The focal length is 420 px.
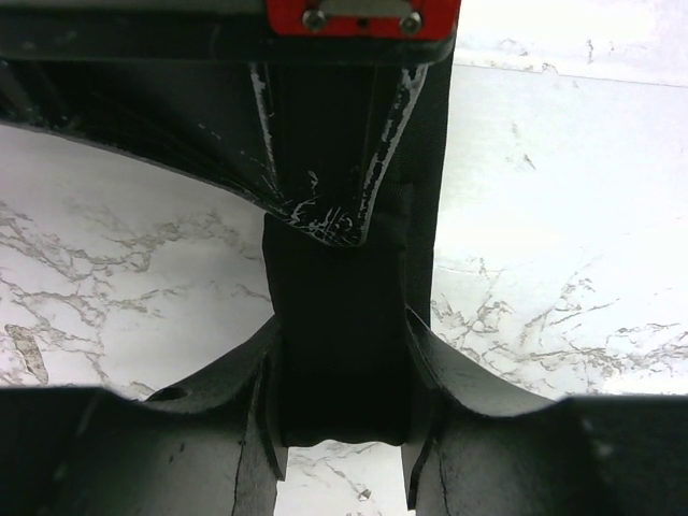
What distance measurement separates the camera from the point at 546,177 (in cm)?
13.8

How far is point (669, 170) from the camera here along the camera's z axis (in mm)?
137

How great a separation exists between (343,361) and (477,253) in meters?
0.06

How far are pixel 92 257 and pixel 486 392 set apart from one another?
0.452ft

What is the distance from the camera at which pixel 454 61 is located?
0.13 metres

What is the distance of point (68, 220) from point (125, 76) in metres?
0.09

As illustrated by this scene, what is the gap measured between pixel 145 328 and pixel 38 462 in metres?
0.14

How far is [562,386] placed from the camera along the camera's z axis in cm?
16.5

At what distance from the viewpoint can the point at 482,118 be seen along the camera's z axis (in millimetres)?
131

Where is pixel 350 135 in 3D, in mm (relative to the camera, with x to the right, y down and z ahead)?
(0, -26, 87)

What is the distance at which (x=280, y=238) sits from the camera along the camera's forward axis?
124 mm

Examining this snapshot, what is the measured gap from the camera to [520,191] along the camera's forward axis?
0.456 ft

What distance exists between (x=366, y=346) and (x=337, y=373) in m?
0.01

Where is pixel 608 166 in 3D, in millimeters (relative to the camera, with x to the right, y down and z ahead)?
(84, -31, 136)

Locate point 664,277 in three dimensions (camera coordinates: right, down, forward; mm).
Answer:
(113, 6, 150)

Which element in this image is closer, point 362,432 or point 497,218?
point 362,432

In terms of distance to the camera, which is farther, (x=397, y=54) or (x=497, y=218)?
(x=497, y=218)

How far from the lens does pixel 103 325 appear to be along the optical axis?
0.16 meters

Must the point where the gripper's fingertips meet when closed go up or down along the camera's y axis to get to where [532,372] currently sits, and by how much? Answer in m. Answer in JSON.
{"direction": "down", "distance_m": 0.025}

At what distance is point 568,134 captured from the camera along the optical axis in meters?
0.13

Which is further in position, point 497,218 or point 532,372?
point 532,372

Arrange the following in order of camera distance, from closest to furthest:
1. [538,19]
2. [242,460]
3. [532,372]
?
1. [242,460]
2. [538,19]
3. [532,372]

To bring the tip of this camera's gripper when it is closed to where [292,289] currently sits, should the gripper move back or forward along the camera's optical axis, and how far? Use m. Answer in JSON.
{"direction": "back", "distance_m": 0.027}

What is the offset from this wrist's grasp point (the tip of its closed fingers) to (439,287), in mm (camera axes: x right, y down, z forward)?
(33, -9, 2)

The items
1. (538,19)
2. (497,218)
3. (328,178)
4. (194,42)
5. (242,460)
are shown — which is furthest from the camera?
(497,218)

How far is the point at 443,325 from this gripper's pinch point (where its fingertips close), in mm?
37

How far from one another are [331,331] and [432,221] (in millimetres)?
51
